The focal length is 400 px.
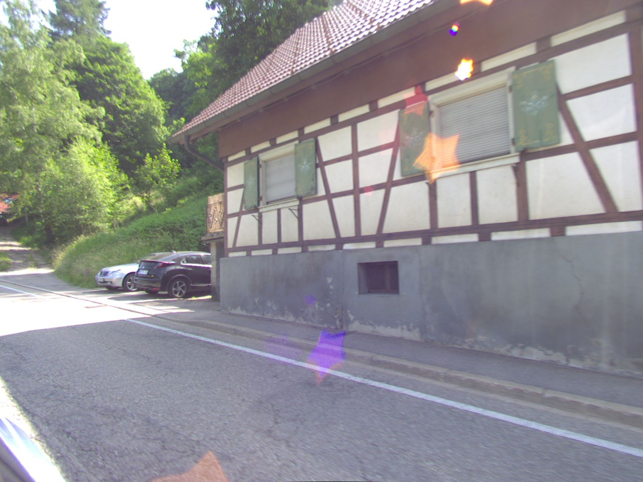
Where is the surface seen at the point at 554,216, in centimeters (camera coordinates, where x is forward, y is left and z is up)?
(466, -277, 28)

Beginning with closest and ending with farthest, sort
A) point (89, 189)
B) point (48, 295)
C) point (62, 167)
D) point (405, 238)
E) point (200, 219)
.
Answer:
point (405, 238)
point (48, 295)
point (200, 219)
point (89, 189)
point (62, 167)

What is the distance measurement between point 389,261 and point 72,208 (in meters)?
32.4

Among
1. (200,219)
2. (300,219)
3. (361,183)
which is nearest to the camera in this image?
(361,183)

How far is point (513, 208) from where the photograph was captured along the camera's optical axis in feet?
16.3

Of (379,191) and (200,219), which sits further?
(200,219)

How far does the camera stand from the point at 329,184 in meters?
7.14

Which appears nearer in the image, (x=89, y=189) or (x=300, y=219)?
(x=300, y=219)

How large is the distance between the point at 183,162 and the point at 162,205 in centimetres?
2683

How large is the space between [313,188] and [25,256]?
3670 centimetres

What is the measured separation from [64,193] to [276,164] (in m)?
28.8

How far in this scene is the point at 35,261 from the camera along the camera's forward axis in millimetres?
32769

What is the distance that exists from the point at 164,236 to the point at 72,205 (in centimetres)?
1603

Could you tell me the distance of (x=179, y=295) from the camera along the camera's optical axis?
506 inches

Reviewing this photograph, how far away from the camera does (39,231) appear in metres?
39.9

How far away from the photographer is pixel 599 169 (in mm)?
4356

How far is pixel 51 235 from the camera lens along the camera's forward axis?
1420 inches

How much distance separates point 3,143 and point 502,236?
130ft

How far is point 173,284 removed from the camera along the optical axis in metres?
12.7

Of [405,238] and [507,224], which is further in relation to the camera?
[405,238]

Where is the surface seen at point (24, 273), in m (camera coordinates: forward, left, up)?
(28.32, 20.39, -2.18)

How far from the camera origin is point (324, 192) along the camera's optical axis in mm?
7259

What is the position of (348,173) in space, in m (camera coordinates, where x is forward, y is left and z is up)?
(6.86, -0.46, 1.13)
